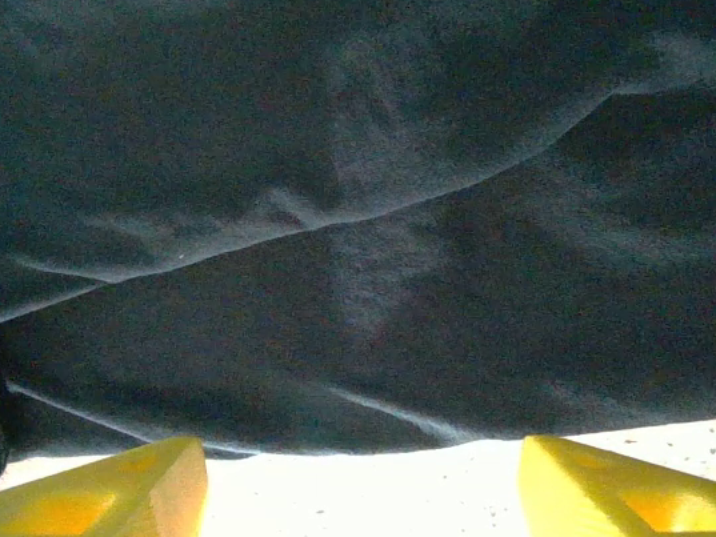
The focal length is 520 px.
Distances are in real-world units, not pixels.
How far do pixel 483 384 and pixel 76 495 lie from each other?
0.131 metres

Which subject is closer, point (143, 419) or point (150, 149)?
point (150, 149)

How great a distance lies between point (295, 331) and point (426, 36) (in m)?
0.111

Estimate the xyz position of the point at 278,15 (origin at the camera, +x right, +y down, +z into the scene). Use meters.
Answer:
(-0.025, -0.078, 0.159)

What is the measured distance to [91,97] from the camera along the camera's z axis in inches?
7.64

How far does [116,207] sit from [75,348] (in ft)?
0.295

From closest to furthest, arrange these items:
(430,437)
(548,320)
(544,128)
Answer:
(544,128), (548,320), (430,437)

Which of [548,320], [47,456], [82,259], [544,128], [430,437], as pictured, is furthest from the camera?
[47,456]

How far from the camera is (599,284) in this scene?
0.494ft

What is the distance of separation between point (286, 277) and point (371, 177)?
5.8cm

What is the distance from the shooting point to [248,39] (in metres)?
0.165

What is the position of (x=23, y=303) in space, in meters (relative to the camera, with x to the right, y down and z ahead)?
(-0.154, 0.016, 0.237)

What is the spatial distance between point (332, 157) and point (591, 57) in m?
0.073

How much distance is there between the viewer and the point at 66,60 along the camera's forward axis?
193 mm

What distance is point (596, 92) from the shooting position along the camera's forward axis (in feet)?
0.417

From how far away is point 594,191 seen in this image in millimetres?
143

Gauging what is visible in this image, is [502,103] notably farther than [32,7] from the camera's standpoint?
No

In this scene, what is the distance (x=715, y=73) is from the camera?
123 mm

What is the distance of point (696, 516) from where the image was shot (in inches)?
2.67

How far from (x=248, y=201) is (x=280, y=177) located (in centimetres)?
1.6

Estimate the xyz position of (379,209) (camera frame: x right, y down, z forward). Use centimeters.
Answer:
(0.6, -1.7, 15.4)

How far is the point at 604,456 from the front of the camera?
0.079m
